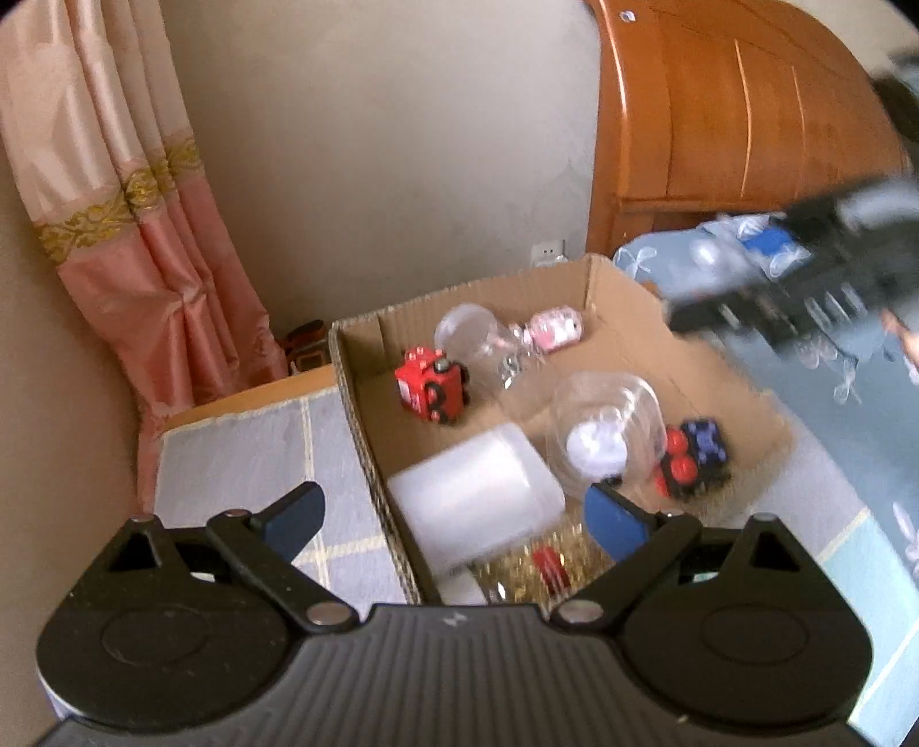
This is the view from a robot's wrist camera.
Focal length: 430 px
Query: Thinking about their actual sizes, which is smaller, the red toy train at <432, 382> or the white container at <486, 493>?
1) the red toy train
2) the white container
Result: 1) the red toy train
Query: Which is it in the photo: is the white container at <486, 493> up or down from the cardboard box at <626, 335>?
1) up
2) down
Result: 2) down
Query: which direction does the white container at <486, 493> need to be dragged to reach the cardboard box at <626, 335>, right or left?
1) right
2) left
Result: 1) right
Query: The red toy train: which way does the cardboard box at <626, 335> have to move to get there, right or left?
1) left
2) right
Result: 1) left
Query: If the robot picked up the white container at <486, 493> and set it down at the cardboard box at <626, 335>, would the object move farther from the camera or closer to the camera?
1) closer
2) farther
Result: 2) farther
